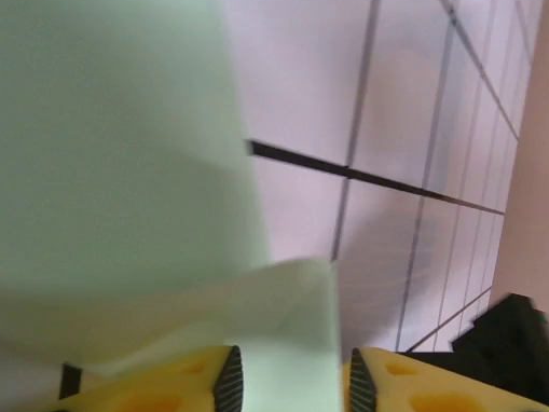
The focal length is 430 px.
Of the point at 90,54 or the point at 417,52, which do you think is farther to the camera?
the point at 417,52

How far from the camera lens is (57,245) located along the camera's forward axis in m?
0.073

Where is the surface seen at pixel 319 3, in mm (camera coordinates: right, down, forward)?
(13, -60, 126)

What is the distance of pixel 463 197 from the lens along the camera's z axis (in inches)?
13.00

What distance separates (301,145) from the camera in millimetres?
130

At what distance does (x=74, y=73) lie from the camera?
7.1 centimetres

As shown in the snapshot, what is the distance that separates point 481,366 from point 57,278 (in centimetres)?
12.1

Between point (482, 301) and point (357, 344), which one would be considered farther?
point (482, 301)

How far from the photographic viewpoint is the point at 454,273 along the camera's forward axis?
1.140 ft

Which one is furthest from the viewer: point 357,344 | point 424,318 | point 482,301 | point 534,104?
point 534,104

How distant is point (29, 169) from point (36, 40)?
0.020 metres

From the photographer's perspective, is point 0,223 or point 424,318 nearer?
point 0,223

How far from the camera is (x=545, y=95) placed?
1.973 ft

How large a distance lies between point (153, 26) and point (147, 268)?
4.8cm

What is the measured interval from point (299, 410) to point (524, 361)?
0.077 meters

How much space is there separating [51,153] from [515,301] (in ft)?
0.484

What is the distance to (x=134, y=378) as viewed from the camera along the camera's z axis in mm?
76

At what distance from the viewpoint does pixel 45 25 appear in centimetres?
6.7

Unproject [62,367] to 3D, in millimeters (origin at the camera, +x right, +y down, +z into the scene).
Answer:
(-38, 29, 77)

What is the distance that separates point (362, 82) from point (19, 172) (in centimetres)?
12.3

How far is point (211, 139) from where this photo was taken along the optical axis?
0.325ft

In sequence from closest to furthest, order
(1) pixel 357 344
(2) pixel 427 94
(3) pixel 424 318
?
1. (1) pixel 357 344
2. (2) pixel 427 94
3. (3) pixel 424 318

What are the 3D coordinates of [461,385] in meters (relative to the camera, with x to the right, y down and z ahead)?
(0.032, 0.031, 0.071)
